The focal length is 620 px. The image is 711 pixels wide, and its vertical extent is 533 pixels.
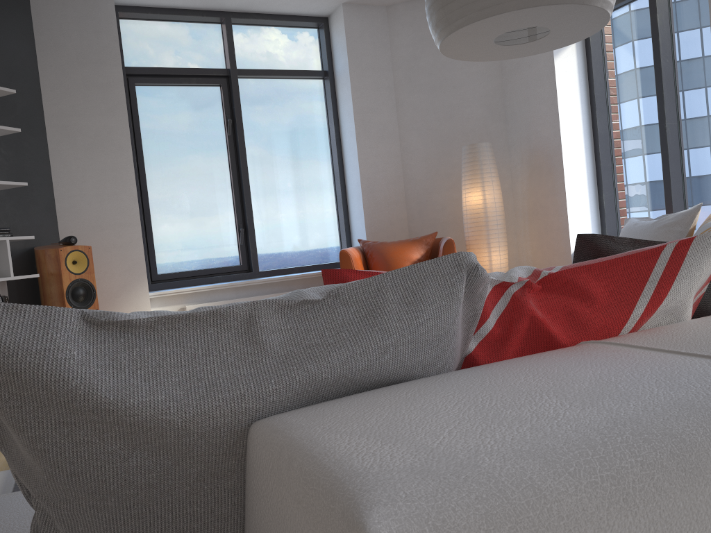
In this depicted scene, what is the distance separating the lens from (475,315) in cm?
71

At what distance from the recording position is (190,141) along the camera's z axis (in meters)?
5.48

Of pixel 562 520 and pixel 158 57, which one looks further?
pixel 158 57

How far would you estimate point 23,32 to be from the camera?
447 cm

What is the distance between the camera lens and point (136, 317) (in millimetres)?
564

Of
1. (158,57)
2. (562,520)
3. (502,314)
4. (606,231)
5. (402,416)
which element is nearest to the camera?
(562,520)

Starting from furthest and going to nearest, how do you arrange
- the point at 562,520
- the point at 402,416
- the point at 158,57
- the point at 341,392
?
the point at 158,57
the point at 341,392
the point at 402,416
the point at 562,520

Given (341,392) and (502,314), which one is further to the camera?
(502,314)

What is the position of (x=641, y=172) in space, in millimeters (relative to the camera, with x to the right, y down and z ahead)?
(2225, -733, 4794)

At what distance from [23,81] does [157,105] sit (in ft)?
3.75

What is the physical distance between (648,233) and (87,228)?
3880 millimetres

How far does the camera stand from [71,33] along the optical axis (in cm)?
466

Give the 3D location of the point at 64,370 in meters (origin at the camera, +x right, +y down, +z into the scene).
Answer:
(-0.24, 0.08, 0.50)

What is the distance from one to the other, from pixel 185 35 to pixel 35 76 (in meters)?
1.41

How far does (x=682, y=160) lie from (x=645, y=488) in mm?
4714

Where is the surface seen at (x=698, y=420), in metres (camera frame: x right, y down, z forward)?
(0.24, 0.11, 0.43)

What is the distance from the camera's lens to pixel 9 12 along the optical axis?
437 centimetres

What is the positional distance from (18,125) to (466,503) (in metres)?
4.84

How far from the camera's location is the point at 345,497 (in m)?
0.36

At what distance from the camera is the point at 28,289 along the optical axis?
4335mm

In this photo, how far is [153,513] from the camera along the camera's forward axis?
555 millimetres

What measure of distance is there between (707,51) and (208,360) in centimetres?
470

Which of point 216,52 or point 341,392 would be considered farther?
point 216,52
